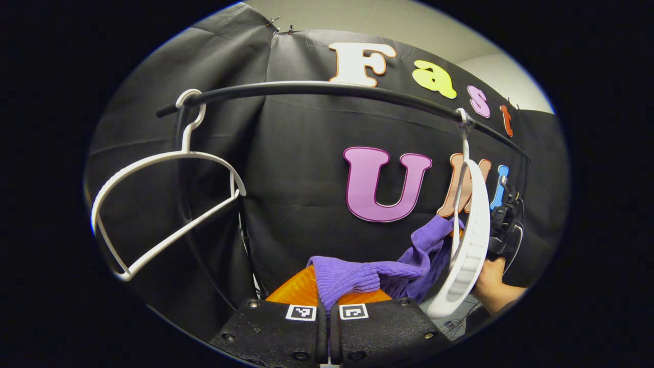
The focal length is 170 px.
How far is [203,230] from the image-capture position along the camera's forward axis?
1.047 feet

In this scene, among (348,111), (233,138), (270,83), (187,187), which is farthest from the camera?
(348,111)

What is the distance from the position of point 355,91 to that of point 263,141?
40.0cm

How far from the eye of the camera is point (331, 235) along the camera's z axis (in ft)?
1.765

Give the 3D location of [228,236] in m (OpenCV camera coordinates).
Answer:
(-0.313, 0.181, 0.431)

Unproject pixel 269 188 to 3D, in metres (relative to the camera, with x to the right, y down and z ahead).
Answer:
(-0.178, 0.007, 0.484)

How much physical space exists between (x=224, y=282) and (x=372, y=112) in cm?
83.2

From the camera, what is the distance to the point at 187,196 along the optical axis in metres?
0.270

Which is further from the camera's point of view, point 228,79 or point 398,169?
point 398,169

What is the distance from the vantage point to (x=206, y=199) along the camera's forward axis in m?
0.332

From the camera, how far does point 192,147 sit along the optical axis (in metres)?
0.264

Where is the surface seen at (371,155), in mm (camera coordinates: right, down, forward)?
(145, -118, 512)

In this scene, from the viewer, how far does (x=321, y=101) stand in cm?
47.7

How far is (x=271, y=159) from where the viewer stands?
18.62 inches

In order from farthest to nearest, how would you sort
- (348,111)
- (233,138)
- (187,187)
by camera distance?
(348,111) → (233,138) → (187,187)

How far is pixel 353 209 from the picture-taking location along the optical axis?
1.768 feet

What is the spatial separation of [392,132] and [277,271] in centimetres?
71.4

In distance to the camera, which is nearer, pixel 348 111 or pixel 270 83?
pixel 270 83

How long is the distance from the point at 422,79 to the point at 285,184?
730 mm

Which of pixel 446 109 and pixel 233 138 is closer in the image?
pixel 446 109

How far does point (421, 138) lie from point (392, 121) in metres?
0.130

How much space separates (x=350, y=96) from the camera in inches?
5.39

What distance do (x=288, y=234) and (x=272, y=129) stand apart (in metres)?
0.394
